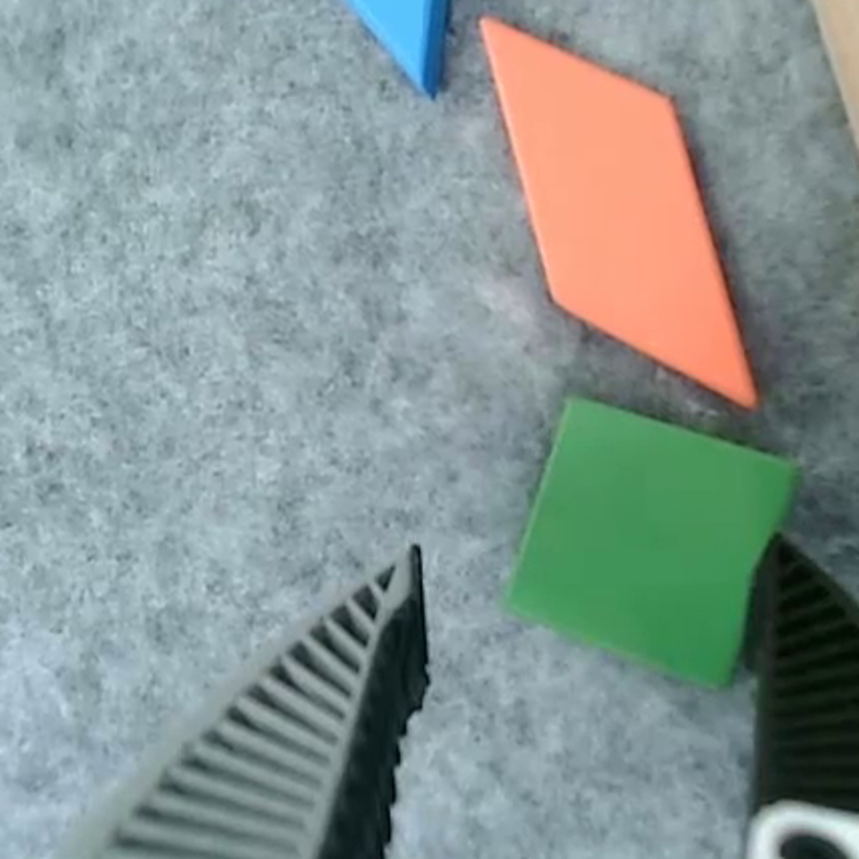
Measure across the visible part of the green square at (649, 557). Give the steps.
Physical size ≈ 3.5 cm
Opposite edges: (620, 655), (689, 431)
Size in the image = √((689 - 620)² + (655 - 431)²) = 234 px
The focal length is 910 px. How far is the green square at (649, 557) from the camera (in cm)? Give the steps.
Depth = focal length × physical size / size in the image = 910 × 3.5 / 234 = 13.6 cm
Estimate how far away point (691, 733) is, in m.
0.142
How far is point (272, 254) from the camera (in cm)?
16.3
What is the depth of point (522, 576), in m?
0.140
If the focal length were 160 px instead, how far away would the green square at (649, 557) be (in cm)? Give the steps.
Depth = focal length × physical size / size in the image = 160 × 3.5 / 234 = 2.4 cm
